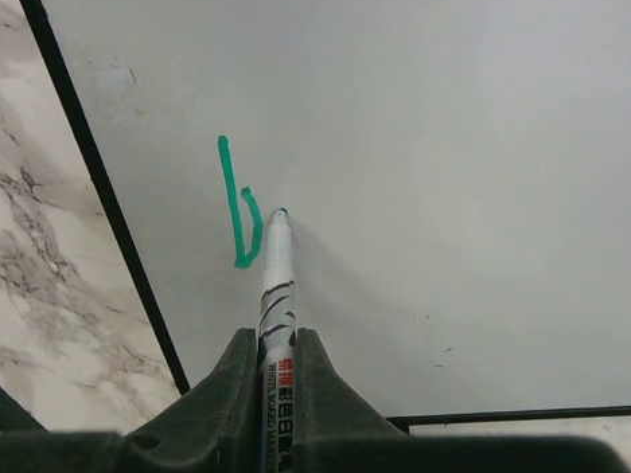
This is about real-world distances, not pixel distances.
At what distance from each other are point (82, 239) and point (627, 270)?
0.860ft

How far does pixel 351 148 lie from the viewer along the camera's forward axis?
0.17 metres

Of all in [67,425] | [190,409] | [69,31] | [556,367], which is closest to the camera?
[190,409]

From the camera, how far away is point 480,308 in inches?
8.01

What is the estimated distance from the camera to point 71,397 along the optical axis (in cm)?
28.0

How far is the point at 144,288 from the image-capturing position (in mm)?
204

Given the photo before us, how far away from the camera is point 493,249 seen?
18.9cm

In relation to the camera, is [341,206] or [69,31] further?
[341,206]

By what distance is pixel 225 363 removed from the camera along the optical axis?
113mm

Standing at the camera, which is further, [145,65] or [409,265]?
[409,265]

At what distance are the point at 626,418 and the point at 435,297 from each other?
13.0 cm

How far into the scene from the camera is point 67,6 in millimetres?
151

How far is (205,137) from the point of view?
17.1 cm

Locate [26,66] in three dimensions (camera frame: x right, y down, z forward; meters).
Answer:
(-0.168, -0.099, 0.307)

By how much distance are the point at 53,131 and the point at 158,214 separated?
0.16 meters

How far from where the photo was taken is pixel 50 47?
0.16 meters

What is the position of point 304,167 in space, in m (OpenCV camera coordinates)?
(-0.004, -0.022, 0.175)

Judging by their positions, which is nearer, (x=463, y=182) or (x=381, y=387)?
(x=463, y=182)

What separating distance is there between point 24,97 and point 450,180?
0.840ft

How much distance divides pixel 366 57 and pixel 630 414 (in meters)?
0.20

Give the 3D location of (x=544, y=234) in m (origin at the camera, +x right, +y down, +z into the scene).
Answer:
(0.080, -0.001, 0.185)

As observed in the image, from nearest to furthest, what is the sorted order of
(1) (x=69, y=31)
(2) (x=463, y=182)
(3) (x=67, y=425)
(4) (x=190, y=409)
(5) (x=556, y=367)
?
(4) (x=190, y=409)
(1) (x=69, y=31)
(2) (x=463, y=182)
(5) (x=556, y=367)
(3) (x=67, y=425)

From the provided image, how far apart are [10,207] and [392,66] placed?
0.24 meters
